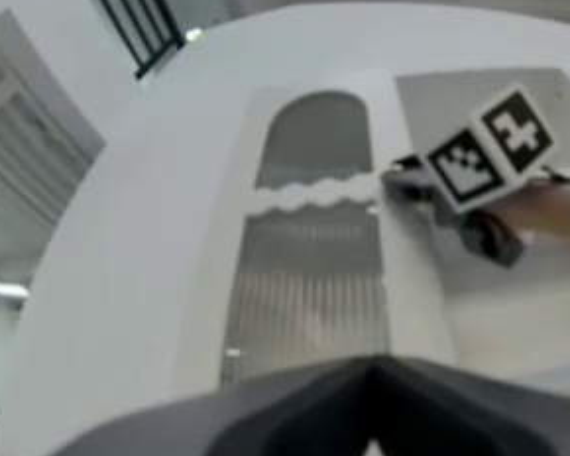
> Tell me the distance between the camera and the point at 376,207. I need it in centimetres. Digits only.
35.0
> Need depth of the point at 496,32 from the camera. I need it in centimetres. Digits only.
97.2
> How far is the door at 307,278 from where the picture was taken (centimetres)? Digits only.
33.6
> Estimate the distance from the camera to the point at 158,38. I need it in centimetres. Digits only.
200.8
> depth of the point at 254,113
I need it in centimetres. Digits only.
57.1
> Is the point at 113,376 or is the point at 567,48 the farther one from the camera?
point at 567,48
